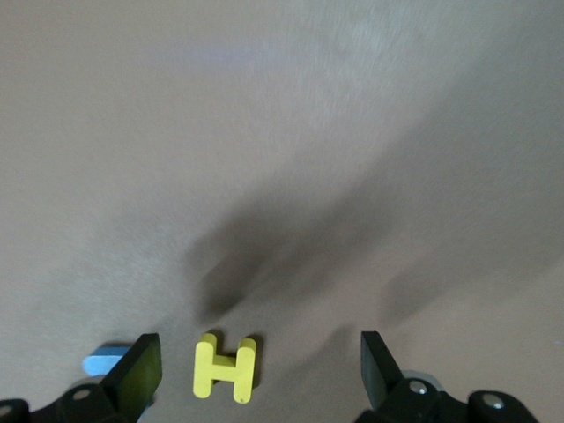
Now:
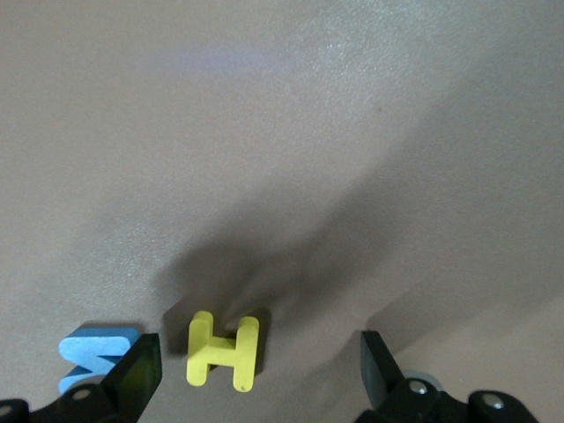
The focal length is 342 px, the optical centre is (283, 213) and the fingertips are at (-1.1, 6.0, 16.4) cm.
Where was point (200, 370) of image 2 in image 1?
[205, 384]
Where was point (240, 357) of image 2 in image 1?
[239, 373]
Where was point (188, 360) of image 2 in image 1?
[194, 376]
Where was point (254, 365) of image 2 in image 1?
[251, 379]
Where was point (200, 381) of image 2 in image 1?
[205, 393]
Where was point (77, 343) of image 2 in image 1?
[99, 361]
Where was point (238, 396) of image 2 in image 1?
[237, 406]
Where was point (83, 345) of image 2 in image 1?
[105, 363]
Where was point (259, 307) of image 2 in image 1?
[257, 329]
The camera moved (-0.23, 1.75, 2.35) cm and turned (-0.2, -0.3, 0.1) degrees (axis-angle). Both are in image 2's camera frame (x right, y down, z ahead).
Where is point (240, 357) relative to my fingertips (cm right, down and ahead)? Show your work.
In image 1: (239, 373)
Lens distortion: small
Without the rotation = (239, 373) rotated by (0.2, 0.3, -0.1) degrees = (241, 372)
Shift in y = 372 - 357 = 15 px
Pixels from centre = 372 - 213 = 159 px
Depth = (focal length * move down - pixels from centre * move ahead) / shift = (342 * 1.75 - 159 * 2.35) / 15 = (598.5 - 373.65) / 15 = 224.85 / 15 = 15.0 cm
Right of the camera = (x - centre x) * depth / focal length = (240 - 283) * 15.0 / 342 = -1.9 cm
Down from the camera = (y - centre y) * depth / focal length = (357 - 213) * 15.0 / 342 = 6.3 cm
Offset = (right, down, depth) - fingertips = (-1.9, 6.3, 15.0) - (-1.1, 6.0, 16.4) = (-0.8, 0.3, -1.4) cm
Between the fingers? yes
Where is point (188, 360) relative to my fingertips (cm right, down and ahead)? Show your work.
In image 1: (194, 376)
Lens distortion: small, but the shift is too small to rely on once the turn is undone
Estimated depth: about 14.5 cm
Right of the camera = (x - centre x) * depth / focal length = (188 - 283) * 14.5 / 342 = -4.0 cm
Down from the camera = (y - centre y) * depth / focal length = (360 - 213) * 14.5 / 342 = 6.2 cm
Offset = (right, down, depth) - fingertips = (-4.0, 6.2, 14.5) - (-1.1, 6.0, 16.4) = (-2.9, 0.2, -1.9) cm
Between the fingers? maybe
